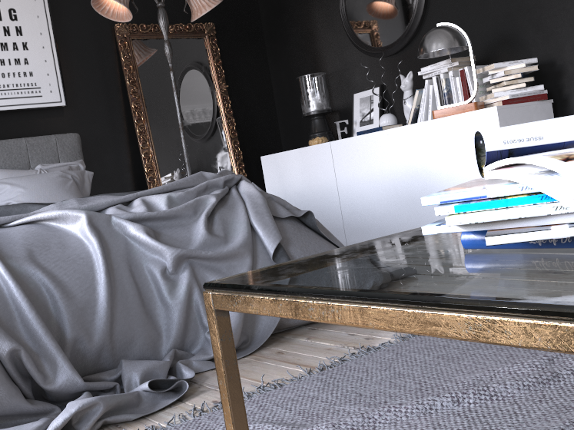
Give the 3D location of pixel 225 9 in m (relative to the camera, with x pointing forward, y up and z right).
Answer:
(6.37, 1.94, -0.58)

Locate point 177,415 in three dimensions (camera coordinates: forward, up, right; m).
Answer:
(2.16, -0.63, -0.35)

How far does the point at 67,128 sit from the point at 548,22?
3.61 meters

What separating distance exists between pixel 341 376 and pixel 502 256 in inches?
62.7

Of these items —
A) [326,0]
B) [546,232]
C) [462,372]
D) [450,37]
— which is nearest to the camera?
[546,232]

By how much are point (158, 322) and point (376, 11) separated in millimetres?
3573

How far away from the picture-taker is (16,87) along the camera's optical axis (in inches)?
202

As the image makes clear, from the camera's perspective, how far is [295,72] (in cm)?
634

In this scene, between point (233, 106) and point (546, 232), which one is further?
point (233, 106)

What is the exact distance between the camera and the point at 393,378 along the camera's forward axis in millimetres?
2174

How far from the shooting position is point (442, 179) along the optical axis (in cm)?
435

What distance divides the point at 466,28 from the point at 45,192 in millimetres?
3115

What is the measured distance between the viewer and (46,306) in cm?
248

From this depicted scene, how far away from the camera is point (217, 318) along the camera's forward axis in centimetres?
92

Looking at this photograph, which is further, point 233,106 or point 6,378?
point 233,106

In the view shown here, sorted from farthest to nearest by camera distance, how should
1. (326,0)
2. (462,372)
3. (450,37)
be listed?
(326,0) → (450,37) → (462,372)

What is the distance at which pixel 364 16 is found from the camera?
18.0ft

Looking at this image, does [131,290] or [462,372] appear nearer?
[462,372]

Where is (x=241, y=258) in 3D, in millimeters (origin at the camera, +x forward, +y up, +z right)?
(2916, -186, -195)

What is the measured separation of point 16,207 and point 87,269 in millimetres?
679

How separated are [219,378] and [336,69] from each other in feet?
17.1

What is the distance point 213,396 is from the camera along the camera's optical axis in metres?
2.29

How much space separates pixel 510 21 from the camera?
4.52m
